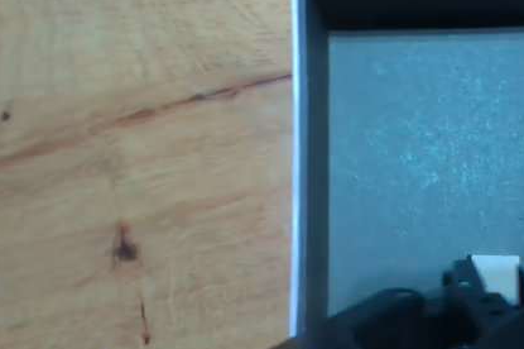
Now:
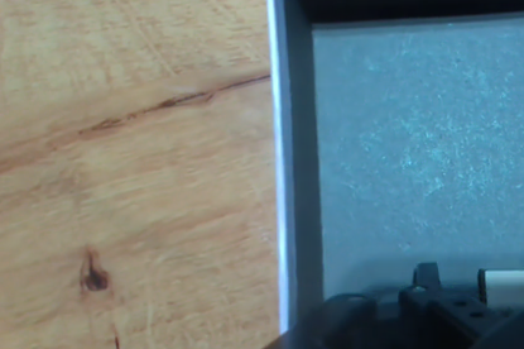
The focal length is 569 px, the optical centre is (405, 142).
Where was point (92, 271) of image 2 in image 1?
[123, 243]
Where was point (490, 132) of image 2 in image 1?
[483, 133]
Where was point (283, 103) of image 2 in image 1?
[302, 97]
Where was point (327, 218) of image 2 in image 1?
[334, 204]
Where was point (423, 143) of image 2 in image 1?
[423, 141]
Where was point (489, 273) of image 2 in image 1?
[475, 258]
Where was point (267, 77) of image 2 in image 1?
[286, 77]
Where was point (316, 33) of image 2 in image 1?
[332, 39]
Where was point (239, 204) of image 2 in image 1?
[256, 189]
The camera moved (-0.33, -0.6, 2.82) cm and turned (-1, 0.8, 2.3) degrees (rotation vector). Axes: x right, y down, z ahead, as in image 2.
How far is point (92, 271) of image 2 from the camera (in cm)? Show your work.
In image 1: (123, 243)
Lens distortion: small
Corrected for the turn = (123, 243) rotated by (1, -0.8, -2.3) degrees = (118, 245)
Disparity in x = 118 - 92 = 26 px
Pixels from centre = 118 - 405 = -287 px
Depth = (focal length * move right - pixels from centre * move ahead) / disparity = (569 * (-0.33) - (-287) * 2.82) / 26 = (-187.77 - (-809.34)) / 26 = 621.57 / 26 = 23.9 cm
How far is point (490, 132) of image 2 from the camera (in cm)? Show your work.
In image 1: (483, 133)
Lens distortion: small
Corrected for the turn = (483, 133) rotated by (1, -0.8, -2.3) degrees = (474, 120)
Disparity in x = 474 - 490 = -16 px
Pixels from centre = 474 - 405 = 69 px
Depth = (focal length * move right - pixels from centre * move ahead) / disparity = (569 * (-0.33) - 69 * 2.82) / (-16) = (-187.77 - 194.58) / (-16) = -382.35 / (-16) = 23.9 cm
